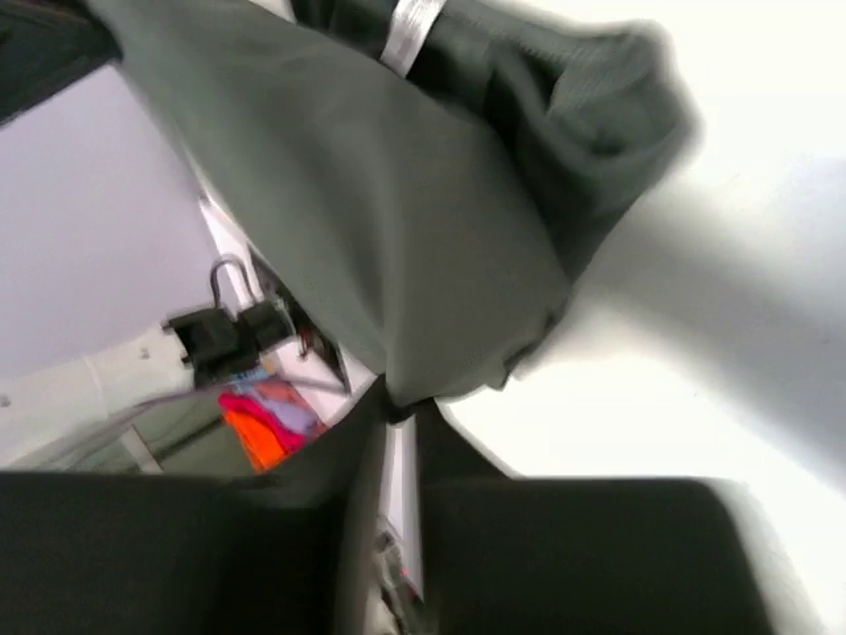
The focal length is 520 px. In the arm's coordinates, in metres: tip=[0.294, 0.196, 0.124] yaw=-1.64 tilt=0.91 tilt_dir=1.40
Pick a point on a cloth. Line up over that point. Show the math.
Cloth: at (380, 192)
Spot straight below the gripper: (636, 240)
Offset right in the picture ≈ -0.033 m
Offset up in the picture ≈ 0.040 m
Picture right, in the arm's axes = (cos(yaw), sin(yaw)) = (cos(-1.64), sin(-1.64)) = (-0.069, -0.998)
Picture up, in the arm's axes = (-sin(yaw), cos(yaw)) = (0.998, -0.069)
Move = offset right × picture right + offset up × picture up = -0.033 × (-0.069, -0.998) + 0.040 × (0.998, -0.069) = (0.042, 0.030) m
Target = tip + move = (0.294, 0.196) + (0.042, 0.030) = (0.336, 0.226) m
Distance to move = √(0.042² + 0.030²) = 0.052 m
Already lined up (within 0.02 m)? 0.052 ≥ 0.02, so no
